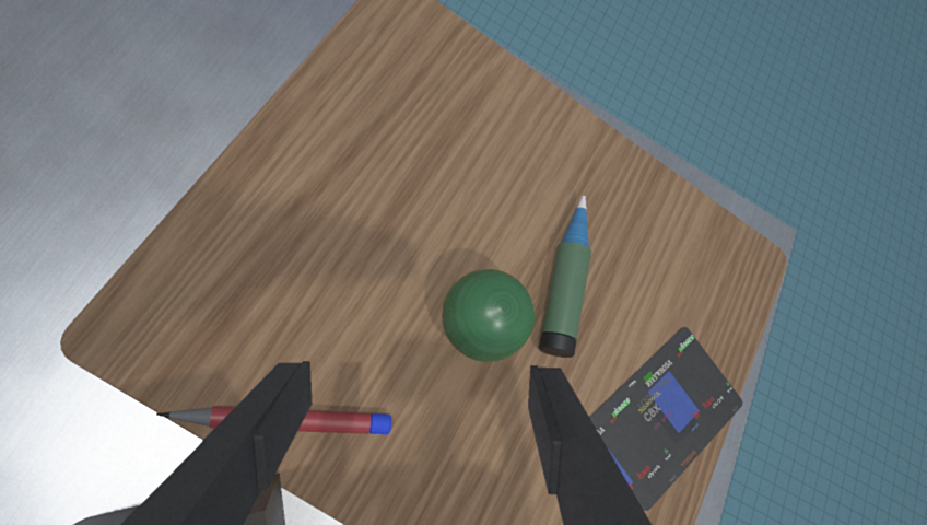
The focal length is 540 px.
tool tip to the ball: 7.9 centimetres
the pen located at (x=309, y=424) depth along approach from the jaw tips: 6.5 centimetres
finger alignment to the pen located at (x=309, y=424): Left by 5.3 centimetres / down by 5.2 centimetres
